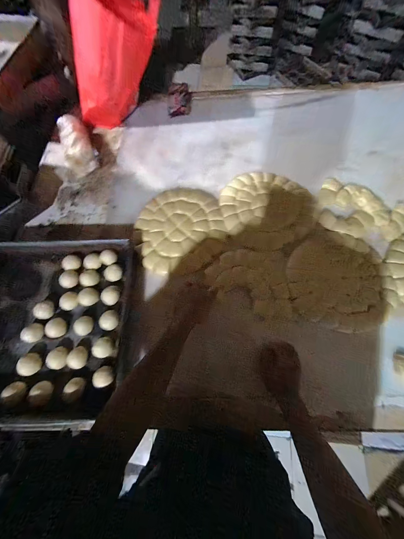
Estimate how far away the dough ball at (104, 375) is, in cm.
47.6
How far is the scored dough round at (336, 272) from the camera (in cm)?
54.9
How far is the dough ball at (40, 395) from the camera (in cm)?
46.9
